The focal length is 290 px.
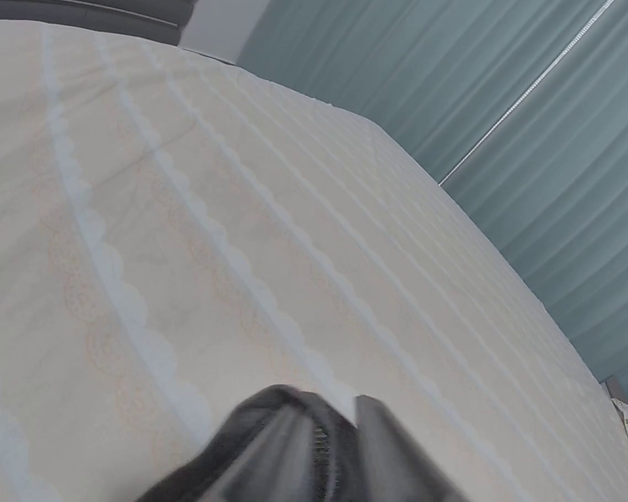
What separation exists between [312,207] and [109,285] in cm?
21.0

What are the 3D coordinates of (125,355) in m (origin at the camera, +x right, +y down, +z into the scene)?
(-0.088, 0.048, 0.115)

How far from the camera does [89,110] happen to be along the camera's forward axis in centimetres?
19.9

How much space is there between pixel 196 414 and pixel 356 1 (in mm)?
1867

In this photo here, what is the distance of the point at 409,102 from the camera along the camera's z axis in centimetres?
125.0

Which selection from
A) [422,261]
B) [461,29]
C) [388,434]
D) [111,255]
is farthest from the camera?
[461,29]

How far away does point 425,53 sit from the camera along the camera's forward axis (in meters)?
1.147

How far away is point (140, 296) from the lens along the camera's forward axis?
5.40 inches

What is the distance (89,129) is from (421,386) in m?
0.341

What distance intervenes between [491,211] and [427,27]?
3.099ft

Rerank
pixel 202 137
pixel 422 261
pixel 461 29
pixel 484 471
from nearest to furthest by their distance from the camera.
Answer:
pixel 484 471 → pixel 202 137 → pixel 422 261 → pixel 461 29

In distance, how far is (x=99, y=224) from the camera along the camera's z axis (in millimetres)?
147

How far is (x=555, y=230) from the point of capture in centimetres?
97.6

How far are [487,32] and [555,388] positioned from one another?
141.2 cm

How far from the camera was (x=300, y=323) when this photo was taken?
7.37 inches

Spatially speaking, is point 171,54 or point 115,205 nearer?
point 115,205

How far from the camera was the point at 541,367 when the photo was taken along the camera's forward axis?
40.2 centimetres

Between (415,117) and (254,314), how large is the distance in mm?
1371

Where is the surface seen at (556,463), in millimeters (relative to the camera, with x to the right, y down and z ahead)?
(309, 275, 235)

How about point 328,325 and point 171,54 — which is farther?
point 171,54

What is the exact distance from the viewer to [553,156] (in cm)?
92.9

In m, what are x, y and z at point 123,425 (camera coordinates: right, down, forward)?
(-0.081, 0.072, 0.095)
